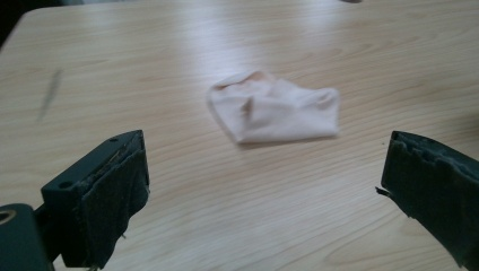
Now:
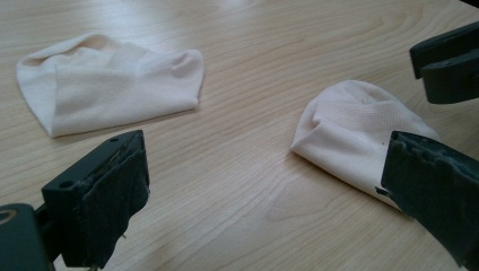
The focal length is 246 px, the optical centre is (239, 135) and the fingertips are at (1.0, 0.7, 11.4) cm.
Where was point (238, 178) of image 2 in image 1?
[373, 197]
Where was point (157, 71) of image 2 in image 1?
[308, 104]
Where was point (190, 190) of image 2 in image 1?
[337, 198]
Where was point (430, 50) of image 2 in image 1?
out of view
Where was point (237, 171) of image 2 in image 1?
[372, 190]
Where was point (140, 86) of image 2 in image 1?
[298, 114]
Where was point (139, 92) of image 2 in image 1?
[297, 118]
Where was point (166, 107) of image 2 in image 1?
[315, 132]
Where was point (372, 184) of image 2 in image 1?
out of view
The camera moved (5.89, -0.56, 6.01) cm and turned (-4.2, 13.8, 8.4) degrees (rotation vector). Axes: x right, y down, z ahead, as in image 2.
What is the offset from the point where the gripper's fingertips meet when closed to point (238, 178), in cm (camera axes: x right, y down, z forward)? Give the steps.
Same point in image 1: (373, 197)
Lens distortion: small
Corrected for the turn = (373, 197) rotated by (4.2, -13.8, -8.4) degrees = (308, 159)
Shift in x = 308 - 238 = 70 px
Pixels from centre = 308 - 239 = 69 px
Depth = (focal length * move right - pixels from centre * move ahead) / shift = (246 * 5.89 - 69 * 6.01) / 70 = (1448.94 - 414.69) / 70 = 1034.25 / 70 = 14.8 cm
Right of the camera = (x - centre x) * depth / focal length = (238 - 239) * 14.8 / 246 = -0.1 cm
Down from the camera = (y - centre y) * depth / focal length = (178 - 135) * 14.8 / 246 = 2.6 cm
From the fingertips = (right, down, depth) - fingertips = (-0.1, 2.6, 14.8) - (1.0, 0.7, 11.4) = (-1.1, 1.9, 3.4) cm
Between the fingers? no
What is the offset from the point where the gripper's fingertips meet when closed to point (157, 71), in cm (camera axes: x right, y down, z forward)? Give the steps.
Same point in image 1: (308, 104)
Lens distortion: small
Corrected for the turn = (308, 104) rotated by (4.2, -13.8, -8.4) degrees = (241, 82)
Shift in x = 241 - 157 = 84 px
Pixels from centre = 241 - 239 = 2 px
Depth = (focal length * move right - pixels from centre * move ahead) / shift = (246 * 5.89 - 2 * 6.01) / 84 = (1448.94 - 12.02) / 84 = 1436.92 / 84 = 17.1 cm
Right of the camera = (x - centre x) * depth / focal length = (157 - 239) * 17.1 / 246 = -5.7 cm
Down from the camera = (y - centre y) * depth / focal length = (71 - 135) * 17.1 / 246 = -4.4 cm
From the fingertips = (right, down, depth) - fingertips = (-5.7, -4.4, 17.1) - (1.0, 0.7, 11.4) = (-6.7, -5.1, 5.7) cm
Between the fingers? no
